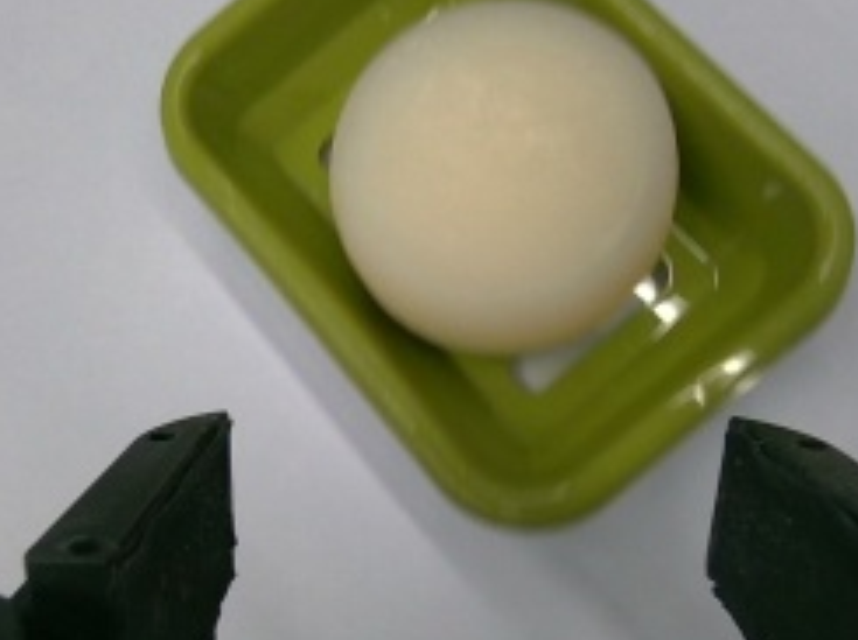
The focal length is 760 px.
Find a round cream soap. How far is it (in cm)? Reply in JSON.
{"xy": [502, 173], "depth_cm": 13.2}
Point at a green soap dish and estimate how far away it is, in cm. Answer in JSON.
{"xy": [779, 250], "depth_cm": 14.8}
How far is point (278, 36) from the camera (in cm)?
16.5
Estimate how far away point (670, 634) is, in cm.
16.2
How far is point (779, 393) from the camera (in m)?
0.165
